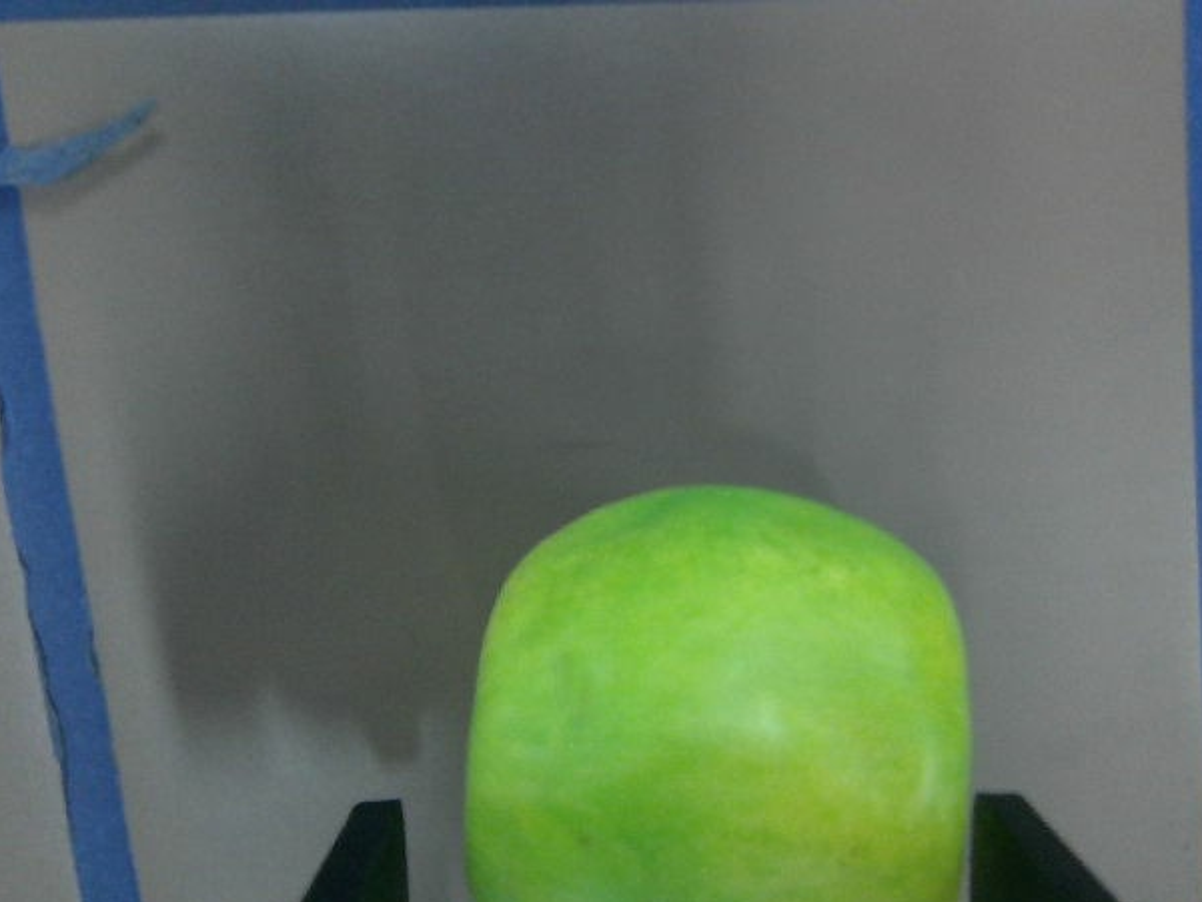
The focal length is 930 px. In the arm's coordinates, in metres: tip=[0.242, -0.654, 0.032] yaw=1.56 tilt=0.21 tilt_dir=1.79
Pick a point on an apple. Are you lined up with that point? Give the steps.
Apple: at (718, 742)
Going straight down, the gripper lands at: (682, 818)
Error right in the image ≈ -0.002 m
Error up in the image ≈ 0.022 m
Image right, in the arm's axes = (cos(yaw), sin(yaw)) = (cos(1.56), sin(1.56)) = (0.011, 1.000)
Image up, in the arm's axes = (-sin(yaw), cos(yaw)) = (-1.000, 0.011)
Move = error right * image right + error up * image up = -0.002 * (0.011, 1.000) + 0.022 * (-1.000, 0.011) = (-0.022, -0.002) m
Target = tip + move = (0.242, -0.654) + (-0.022, -0.002) = (0.220, -0.656) m
Distance to move = sqrt((-0.022)^2 + (-0.002)^2) = 0.022 m
Lined up (within 0.02 m)? 0.022 >= 0.02, so no
